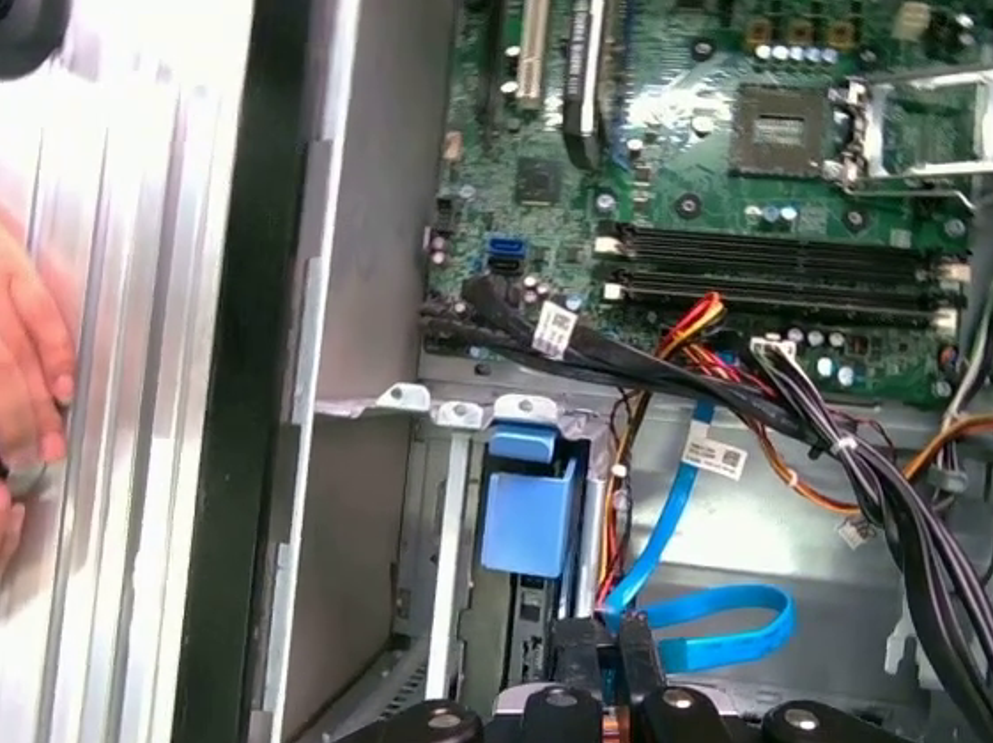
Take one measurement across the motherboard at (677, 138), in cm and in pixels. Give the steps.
Actual size ≈ 21.7 cm
Edge pixels: (449, 114), (915, 164)
Size in the image = √((915 − 449)² + (164 − 114)²) = 469 px
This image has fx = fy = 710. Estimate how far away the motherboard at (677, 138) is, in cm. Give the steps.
Depth = focal length × actual size / size in the image = 710 × 21.7 / 469 = 32.9 cm
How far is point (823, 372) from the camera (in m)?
0.31
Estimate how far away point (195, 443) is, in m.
0.37
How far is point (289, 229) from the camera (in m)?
0.18
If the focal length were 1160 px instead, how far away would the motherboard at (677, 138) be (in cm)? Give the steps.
Depth = focal length × actual size / size in the image = 1160 × 21.7 / 469 = 53.7 cm
